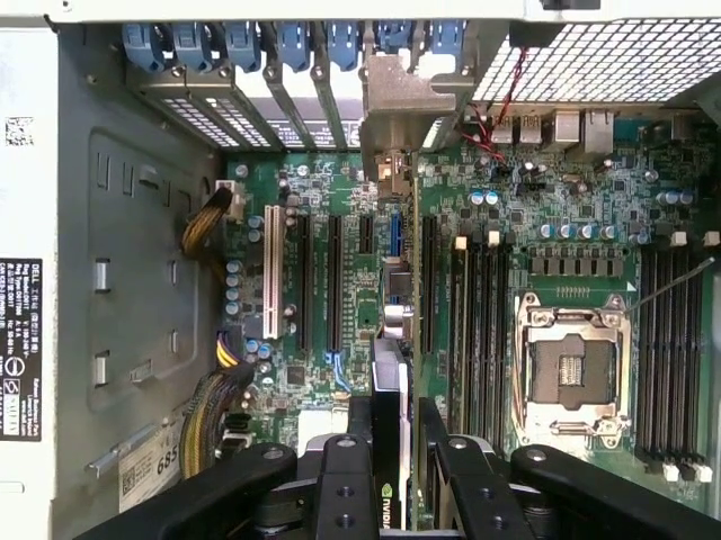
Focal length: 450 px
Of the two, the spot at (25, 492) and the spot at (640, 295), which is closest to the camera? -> the spot at (25, 492)
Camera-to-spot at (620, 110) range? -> ~0.261 m
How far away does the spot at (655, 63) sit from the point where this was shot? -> ~0.202 m
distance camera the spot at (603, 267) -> ~0.282 m
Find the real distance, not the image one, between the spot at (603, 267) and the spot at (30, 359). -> ~0.301 m
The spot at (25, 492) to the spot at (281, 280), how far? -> ~0.166 m
